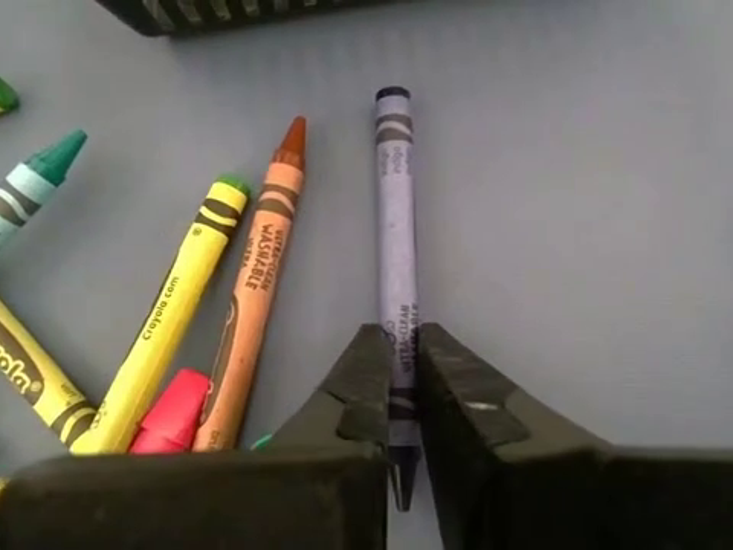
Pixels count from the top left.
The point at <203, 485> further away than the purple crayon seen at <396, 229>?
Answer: no
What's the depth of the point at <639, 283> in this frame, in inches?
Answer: 4.4 in
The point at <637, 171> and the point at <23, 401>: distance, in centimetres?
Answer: 14.9 cm
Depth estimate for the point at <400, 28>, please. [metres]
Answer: 0.124 m
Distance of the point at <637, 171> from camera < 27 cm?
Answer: yes
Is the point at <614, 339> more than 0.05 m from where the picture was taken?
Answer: yes
